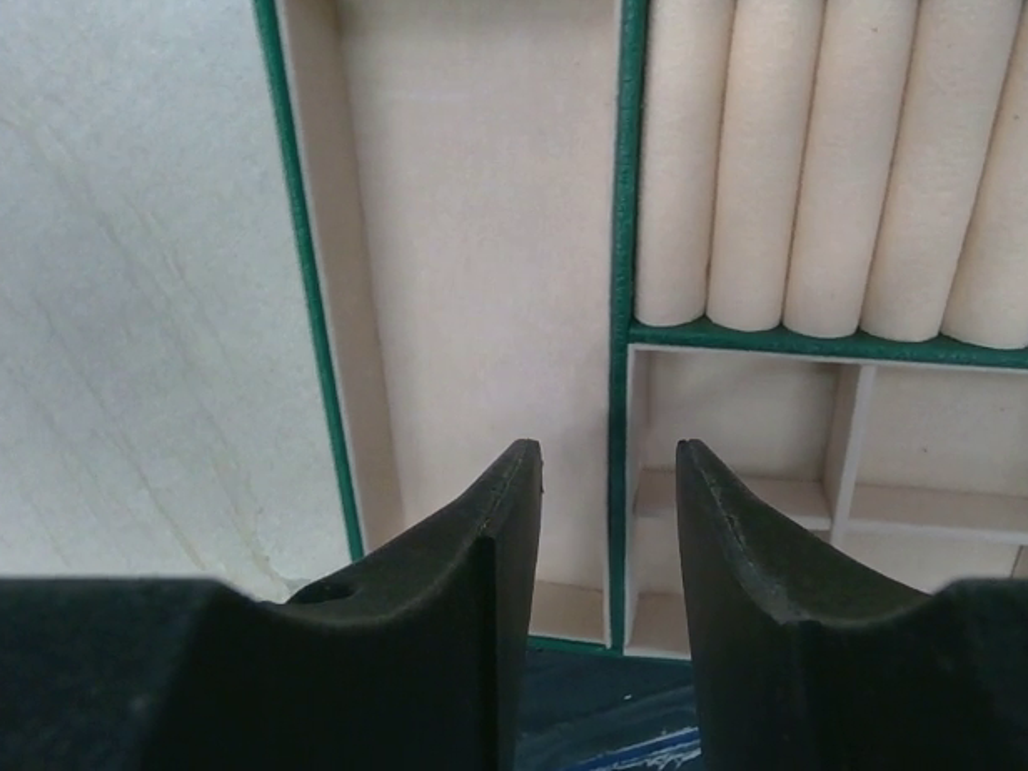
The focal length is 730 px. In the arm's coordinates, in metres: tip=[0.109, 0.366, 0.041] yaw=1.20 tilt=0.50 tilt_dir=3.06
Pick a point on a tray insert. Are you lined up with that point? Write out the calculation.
Tray insert: at (463, 272)
Going straight down, the gripper lands at: (612, 444)
Gap right in the image ≈ -0.039 m
Gap up in the image ≈ 0.029 m
Image right, in the arm's axes = (cos(yaw), sin(yaw)) = (cos(1.20), sin(1.20)) = (0.362, 0.932)
Image up, in the arm's axes = (-sin(yaw), cos(yaw)) = (-0.932, 0.362)
Move = gap right × image right + gap up × image up = -0.039 × (0.362, 0.932) + 0.029 × (-0.932, 0.362) = (-0.041, -0.026) m
Goal = tip + move = (0.109, 0.366) + (-0.041, -0.026) = (0.068, 0.340) m
Distance to move = √((-0.041)² + (-0.026)²) = 0.049 m
Lined up (within 0.02 m)? 0.049 ≥ 0.02, so no
